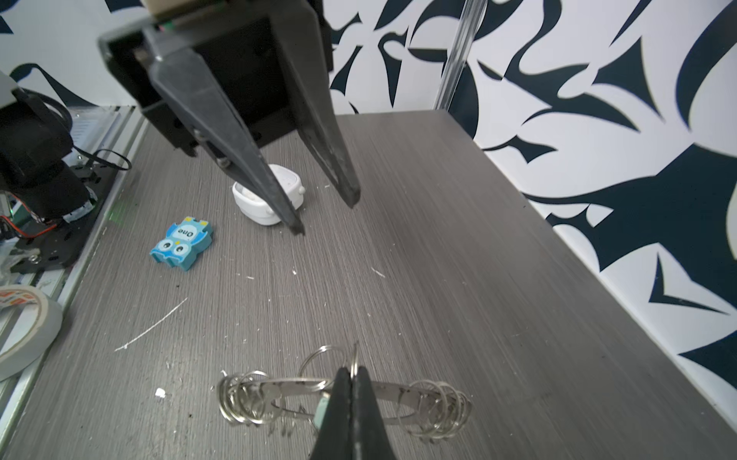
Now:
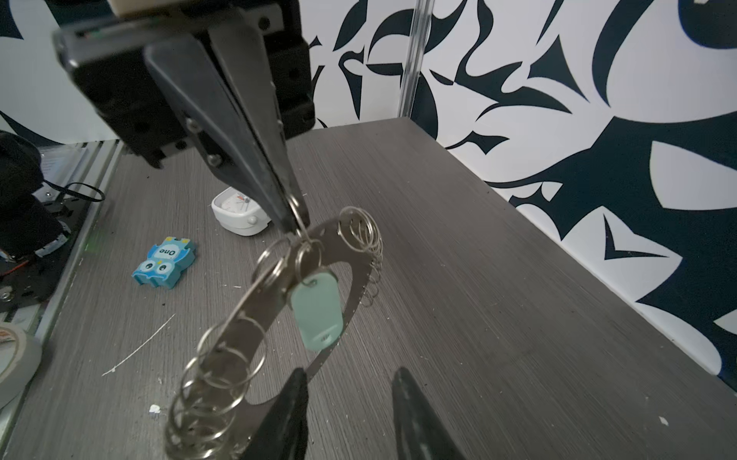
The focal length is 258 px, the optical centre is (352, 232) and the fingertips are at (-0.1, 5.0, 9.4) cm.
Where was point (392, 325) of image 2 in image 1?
[403, 342]
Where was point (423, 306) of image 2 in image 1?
[438, 326]
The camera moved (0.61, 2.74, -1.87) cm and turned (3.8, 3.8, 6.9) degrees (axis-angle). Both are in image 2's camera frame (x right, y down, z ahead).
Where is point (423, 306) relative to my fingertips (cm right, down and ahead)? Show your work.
In image 1: (438, 326)
Lens distortion: small
Corrected for the turn = (438, 326) rotated by (-3.8, -3.8, -6.9) degrees = (433, 333)
Parallax in y = 333 - 306 = 27 px
Pixels from centre = 333 - 232 = 101 px
Depth = (focal length * move down - pixels from centre * move ahead) / parallax = (258 * 2.74 - 101 * (-1.87)) / 27 = (706.92 - (-188.87)) / 27 = 895.79 / 27 = 33.2 cm
Right of the camera ≈ 9.2 cm
Down from the camera ≈ 9.0 cm
Offset = (right, down, depth) - fingertips = (9.2, 9.0, 33.2) - (-0.1, 5.0, 9.4) = (9.3, 4.0, 23.8) cm
Between the fingers? no
